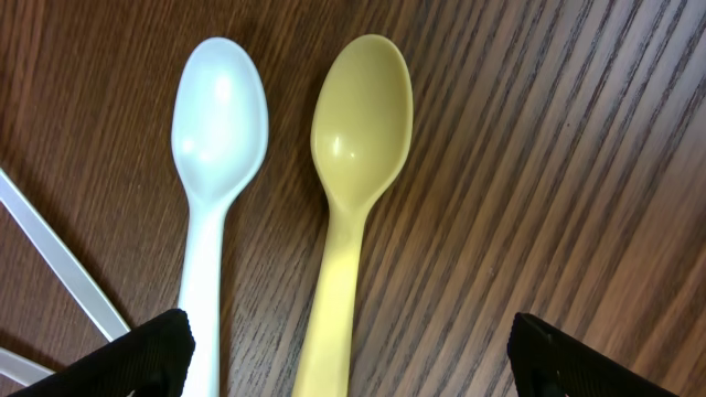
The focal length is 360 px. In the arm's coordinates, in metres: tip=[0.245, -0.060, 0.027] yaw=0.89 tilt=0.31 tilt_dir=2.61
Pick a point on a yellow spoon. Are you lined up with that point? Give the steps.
Yellow spoon: pixel (362, 121)
Going straight down, the gripper lands at: (353, 288)
Error right in the image ~ 0.002 m
Error up in the image ~ 0.057 m
Image right, in the arm's axes = (cos(yaw), sin(yaw)) = (cos(0.89), sin(0.89)) = (0.629, 0.777)
Image up, in the arm's axes = (-sin(yaw), cos(yaw)) = (-0.777, 0.629)
Move = error right * image right + error up * image up = 0.002 * (0.629, 0.777) + 0.057 * (-0.777, 0.629) = (-0.043, 0.037) m
Target = tip + move = (0.245, -0.060) + (-0.043, 0.037) = (0.202, -0.023) m
Distance to move = sqrt((-0.043)**2 + 0.037**2) = 0.057 m
Lined up (within 0.02 m)? 0.057 >= 0.02, so no
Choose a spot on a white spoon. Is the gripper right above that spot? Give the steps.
White spoon: pixel (221, 121)
Going straight down, the gripper lands at: (353, 288)
Error right in the image ~ -0.045 m
Error up in the image ~ 0.056 m
Image right, in the arm's axes = (cos(yaw), sin(yaw)) = (cos(0.89), sin(0.89)) = (0.629, 0.777)
Image up, in the arm's axes = (-sin(yaw), cos(yaw)) = (-0.777, 0.629)
Move = error right * image right + error up * image up = -0.045 * (0.629, 0.777) + 0.056 * (-0.777, 0.629) = (-0.072, 0.000) m
Target = tip + move = (0.245, -0.060) + (-0.072, 0.000) = (0.173, -0.060) m
Distance to move = sqrt((-0.072)**2 + 0.000**2) = 0.072 m
Lined up (within 0.02 m)? 0.072 >= 0.02, so no
